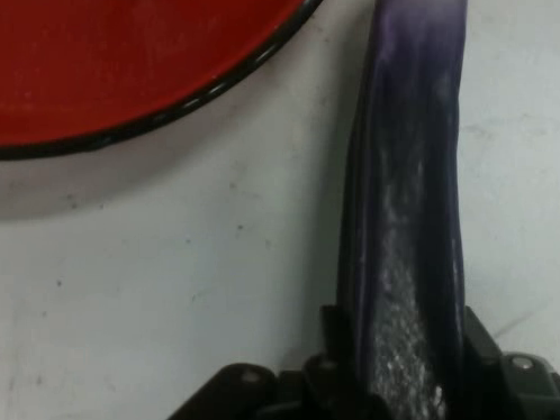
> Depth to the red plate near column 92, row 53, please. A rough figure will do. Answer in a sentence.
From the viewpoint of this photo, the red plate near column 92, row 53 is 25 cm away.
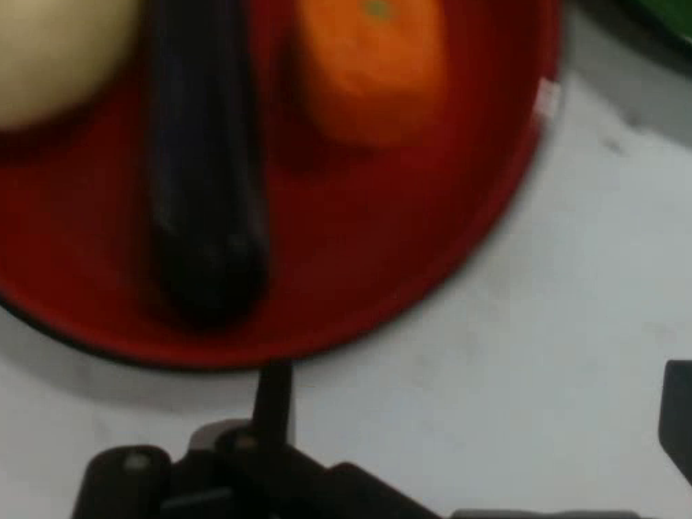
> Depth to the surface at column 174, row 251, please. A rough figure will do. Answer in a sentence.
From the viewpoint of this photo, the surface at column 174, row 251 is 27 cm away.
